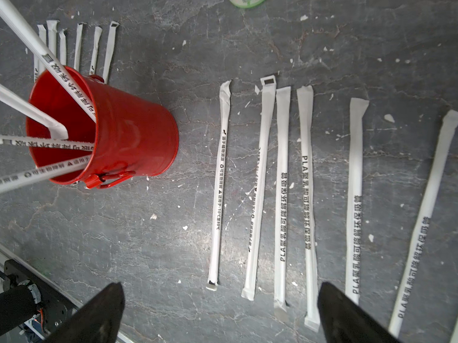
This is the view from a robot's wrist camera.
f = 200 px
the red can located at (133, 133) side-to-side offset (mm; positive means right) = -88
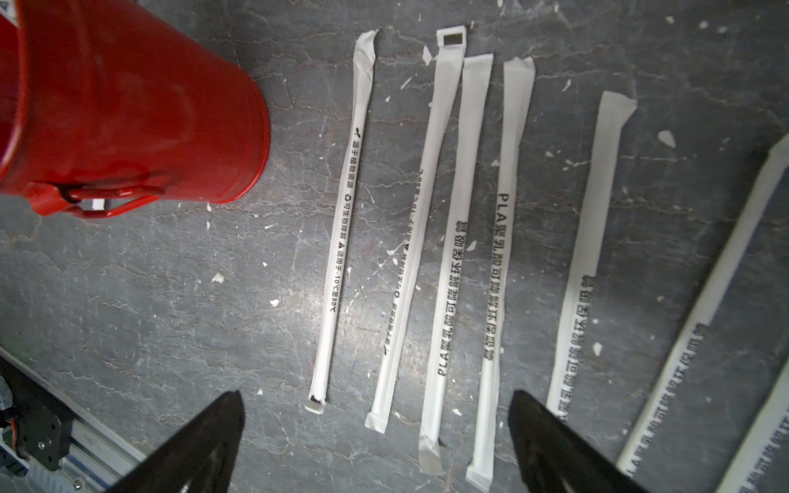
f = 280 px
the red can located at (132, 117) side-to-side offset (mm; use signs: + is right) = -102
